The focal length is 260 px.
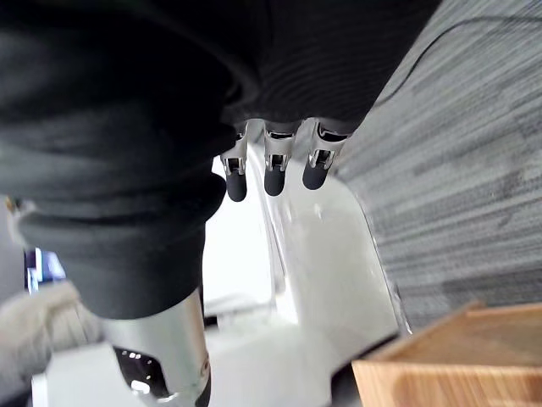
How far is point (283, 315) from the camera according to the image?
46.6cm

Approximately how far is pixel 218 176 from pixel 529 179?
0.660 meters

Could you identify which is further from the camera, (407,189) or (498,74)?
(407,189)

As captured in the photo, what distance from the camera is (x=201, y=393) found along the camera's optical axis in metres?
0.083

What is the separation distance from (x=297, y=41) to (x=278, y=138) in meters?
0.099

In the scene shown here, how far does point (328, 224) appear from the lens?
62.6cm

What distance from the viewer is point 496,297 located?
0.531m

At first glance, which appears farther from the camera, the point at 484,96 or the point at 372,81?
the point at 484,96

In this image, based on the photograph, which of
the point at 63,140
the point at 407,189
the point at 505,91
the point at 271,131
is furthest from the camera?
the point at 407,189

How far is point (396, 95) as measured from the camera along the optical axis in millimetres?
667

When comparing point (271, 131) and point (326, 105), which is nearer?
point (326, 105)

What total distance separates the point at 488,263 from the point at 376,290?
0.772 feet

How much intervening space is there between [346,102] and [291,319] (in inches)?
17.65

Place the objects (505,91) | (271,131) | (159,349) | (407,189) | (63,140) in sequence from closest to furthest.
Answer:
(63,140) → (159,349) → (271,131) → (505,91) → (407,189)

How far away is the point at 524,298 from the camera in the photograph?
19.48 inches

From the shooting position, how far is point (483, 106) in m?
0.529

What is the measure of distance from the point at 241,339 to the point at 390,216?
0.506 m

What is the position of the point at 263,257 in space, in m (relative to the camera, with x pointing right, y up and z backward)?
(0.001, -0.084, -0.497)

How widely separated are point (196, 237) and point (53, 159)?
0.033 meters

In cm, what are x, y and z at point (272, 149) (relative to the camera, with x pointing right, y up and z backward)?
(0.6, 4.1, -16.4)

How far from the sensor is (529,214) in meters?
0.480

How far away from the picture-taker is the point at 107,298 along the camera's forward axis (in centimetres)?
5.7

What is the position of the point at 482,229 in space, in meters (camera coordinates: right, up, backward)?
(0.464, -0.032, -0.543)
